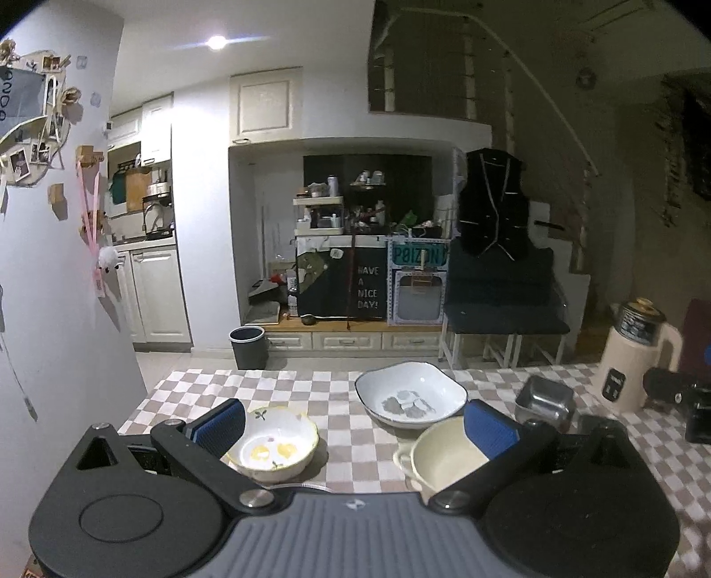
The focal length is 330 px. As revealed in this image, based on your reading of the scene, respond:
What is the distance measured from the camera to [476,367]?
83.89 inches

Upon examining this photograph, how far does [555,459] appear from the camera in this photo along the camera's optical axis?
0.264 ft

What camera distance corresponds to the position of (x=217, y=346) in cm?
232.8

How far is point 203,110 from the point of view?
166.5 cm

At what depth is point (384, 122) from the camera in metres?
1.717

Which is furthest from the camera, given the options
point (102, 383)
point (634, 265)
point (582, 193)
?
point (634, 265)

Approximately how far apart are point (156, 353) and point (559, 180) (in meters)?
3.322

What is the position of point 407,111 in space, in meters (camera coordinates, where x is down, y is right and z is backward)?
(-1.309, 0.323, -1.726)

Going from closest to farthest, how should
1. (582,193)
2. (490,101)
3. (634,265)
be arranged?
(490,101) < (582,193) < (634,265)

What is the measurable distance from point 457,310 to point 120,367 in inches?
72.32

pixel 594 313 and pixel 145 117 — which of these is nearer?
pixel 145 117

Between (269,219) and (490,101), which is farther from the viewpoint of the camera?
(269,219)

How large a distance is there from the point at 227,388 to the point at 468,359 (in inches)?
75.88

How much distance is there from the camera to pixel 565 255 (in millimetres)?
1985

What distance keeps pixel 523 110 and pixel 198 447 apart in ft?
8.001

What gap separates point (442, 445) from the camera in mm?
476

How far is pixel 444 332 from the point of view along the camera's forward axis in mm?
2175

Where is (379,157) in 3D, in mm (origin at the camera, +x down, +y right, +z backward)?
(-1196, 175, -2168)

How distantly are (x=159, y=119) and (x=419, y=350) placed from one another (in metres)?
2.505

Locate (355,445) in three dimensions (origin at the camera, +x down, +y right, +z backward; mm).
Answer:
(194, 1, -510)

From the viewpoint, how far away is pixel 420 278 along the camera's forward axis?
2101mm

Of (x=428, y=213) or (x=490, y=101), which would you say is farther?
(x=428, y=213)

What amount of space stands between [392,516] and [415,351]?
7.490 ft
